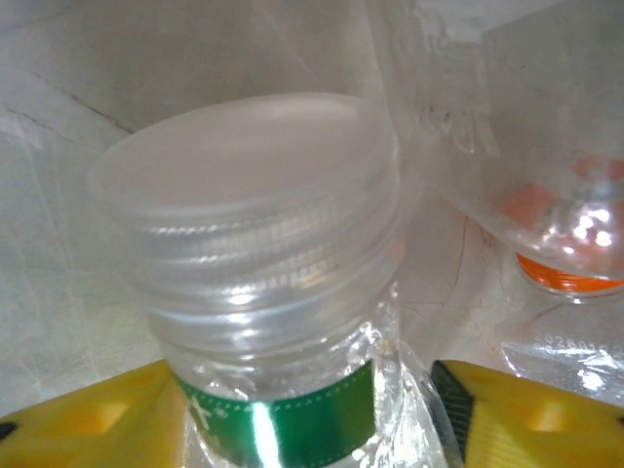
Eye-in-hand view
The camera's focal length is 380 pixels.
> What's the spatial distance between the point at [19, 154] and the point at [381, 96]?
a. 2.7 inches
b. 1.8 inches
a
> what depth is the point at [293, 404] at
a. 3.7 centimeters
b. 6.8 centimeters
b
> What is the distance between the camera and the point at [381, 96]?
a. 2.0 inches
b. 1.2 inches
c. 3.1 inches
c
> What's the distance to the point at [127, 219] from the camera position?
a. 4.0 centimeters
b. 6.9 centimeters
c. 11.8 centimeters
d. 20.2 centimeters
b
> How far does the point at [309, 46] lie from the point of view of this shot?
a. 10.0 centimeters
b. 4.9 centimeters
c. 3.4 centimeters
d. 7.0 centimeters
d
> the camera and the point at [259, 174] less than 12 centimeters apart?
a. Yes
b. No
a
